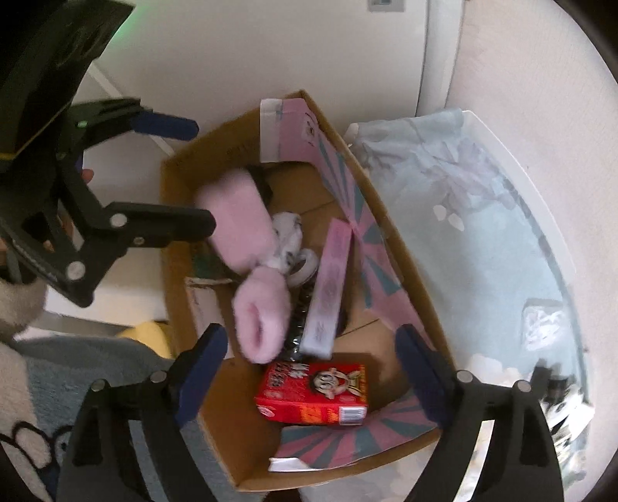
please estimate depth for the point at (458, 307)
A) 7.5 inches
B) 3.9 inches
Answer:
A
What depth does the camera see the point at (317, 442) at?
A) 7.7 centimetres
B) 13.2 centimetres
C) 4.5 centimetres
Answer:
B
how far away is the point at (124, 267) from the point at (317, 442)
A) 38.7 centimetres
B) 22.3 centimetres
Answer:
A
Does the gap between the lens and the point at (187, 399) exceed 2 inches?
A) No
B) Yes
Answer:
B
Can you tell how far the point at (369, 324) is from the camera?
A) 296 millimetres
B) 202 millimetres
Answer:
B
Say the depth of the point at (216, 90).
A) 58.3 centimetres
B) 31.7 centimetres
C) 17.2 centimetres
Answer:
C
